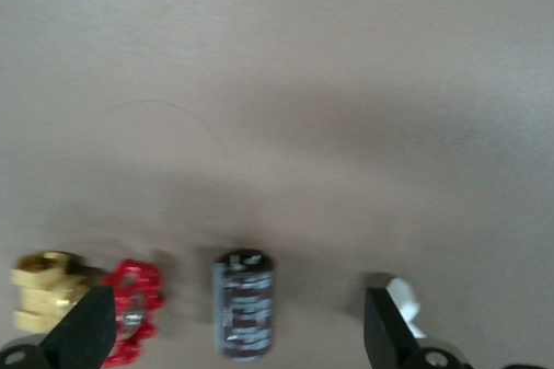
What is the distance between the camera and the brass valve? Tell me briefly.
I'd say 20.9cm.

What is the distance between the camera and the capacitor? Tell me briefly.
I'd say 20.0cm.

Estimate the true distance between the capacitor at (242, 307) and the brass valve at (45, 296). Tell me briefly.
roughly 9.9cm

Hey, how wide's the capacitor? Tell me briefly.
My estimate is 2.9cm.

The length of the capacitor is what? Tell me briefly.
Roughly 5.3cm at its longest.

